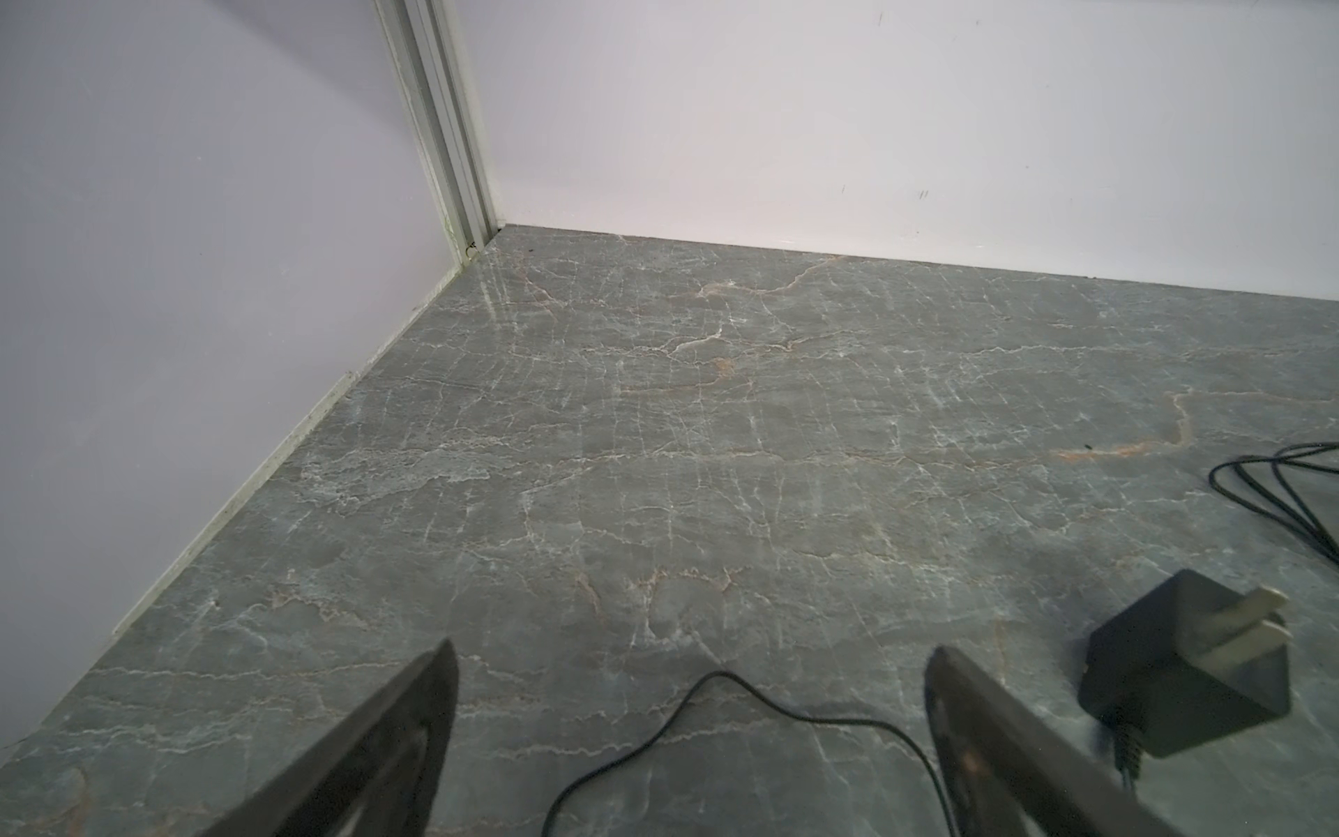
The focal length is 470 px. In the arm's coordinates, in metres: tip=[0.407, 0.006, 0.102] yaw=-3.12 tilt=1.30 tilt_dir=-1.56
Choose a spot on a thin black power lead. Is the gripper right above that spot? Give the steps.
Thin black power lead: pixel (797, 716)
Spot straight below the gripper: (672, 796)
Gap right in the picture: about 0.044 m
Gap up in the picture: about 0.020 m
Picture right, in the arm's axes = (cos(yaw), sin(yaw)) = (cos(-3.12), sin(-3.12)) = (-1.000, -0.022)
Picture up, in the arm's axes = (-sin(yaw), cos(yaw)) = (0.022, -1.000)
Move = gap right * picture right + gap up * picture up = 0.044 * (-1.000, -0.022) + 0.020 * (0.022, -1.000) = (-0.044, -0.021) m
Target = tip + move = (0.407, 0.006) + (-0.044, -0.021) = (0.363, -0.015) m
Distance to move = sqrt((-0.044)^2 + (-0.021)^2) = 0.049 m
Lined up (within 0.02 m)? 0.049 >= 0.02, so no
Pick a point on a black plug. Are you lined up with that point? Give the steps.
Black plug: pixel (1188, 658)
Spot straight below the gripper: (672, 796)
Gap right in the picture: about 0.149 m
Gap up in the picture: about 0.019 m
Picture right, in the arm's axes = (cos(yaw), sin(yaw)) = (cos(-3.12), sin(-3.12)) = (-1.000, -0.022)
Picture up, in the arm's axes = (-sin(yaw), cos(yaw)) = (0.022, -1.000)
Move = gap right * picture right + gap up * picture up = 0.149 * (-1.000, -0.022) + 0.019 * (0.022, -1.000) = (-0.149, -0.022) m
Target = tip + move = (0.407, 0.006) + (-0.149, -0.022) = (0.258, -0.016) m
Distance to move = sqrt((-0.149)^2 + (-0.022)^2) = 0.151 m
Lined up (within 0.02 m)? 0.151 >= 0.02, so no
